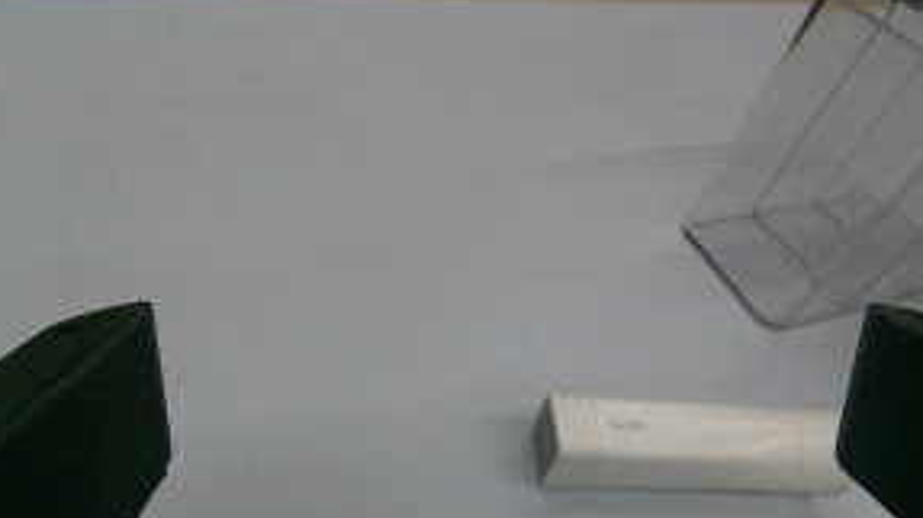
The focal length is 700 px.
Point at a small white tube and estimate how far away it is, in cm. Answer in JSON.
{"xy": [615, 442], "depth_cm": 18.3}
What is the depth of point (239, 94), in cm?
28.4
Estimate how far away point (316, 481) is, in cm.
18.1
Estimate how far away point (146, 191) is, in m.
0.24
